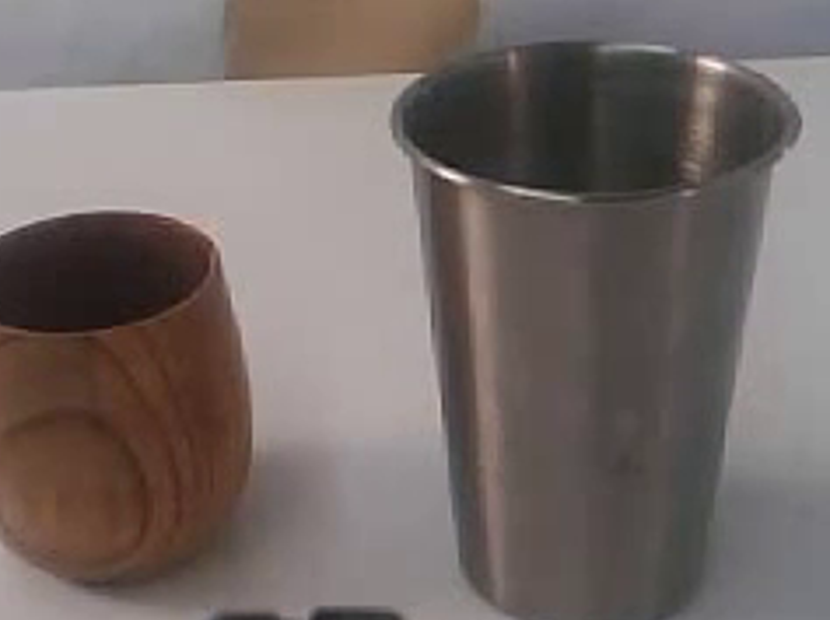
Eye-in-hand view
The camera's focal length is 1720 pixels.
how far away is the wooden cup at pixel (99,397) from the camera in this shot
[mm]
381 millimetres
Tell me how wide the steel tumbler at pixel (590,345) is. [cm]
6.9 centimetres
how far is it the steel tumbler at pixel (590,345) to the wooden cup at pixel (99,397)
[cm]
10.8 centimetres
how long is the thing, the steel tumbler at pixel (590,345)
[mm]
133 millimetres
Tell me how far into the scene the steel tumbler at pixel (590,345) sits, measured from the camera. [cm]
35.5 centimetres
